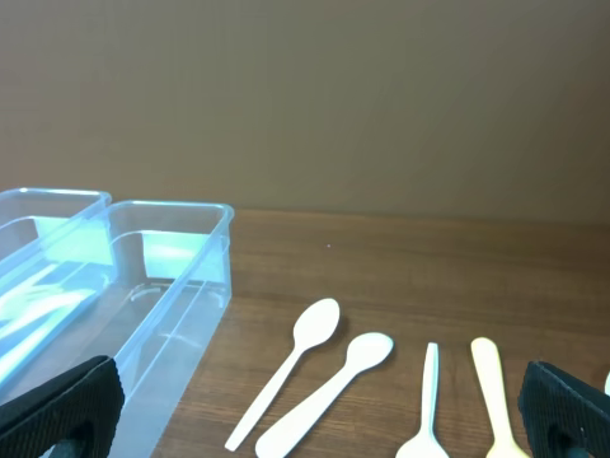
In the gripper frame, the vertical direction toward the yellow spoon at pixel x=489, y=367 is down.
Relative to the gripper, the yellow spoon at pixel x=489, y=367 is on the right.
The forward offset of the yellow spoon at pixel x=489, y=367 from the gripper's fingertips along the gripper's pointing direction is 7.7 inches.
